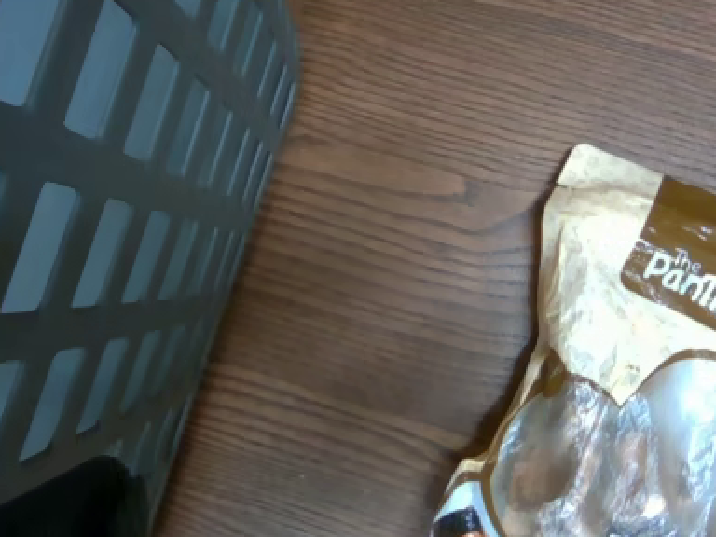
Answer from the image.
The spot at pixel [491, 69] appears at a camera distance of 30.0 centimetres.
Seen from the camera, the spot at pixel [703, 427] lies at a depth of 24.5 centimetres.
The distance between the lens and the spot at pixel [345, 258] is 30.7 centimetres.
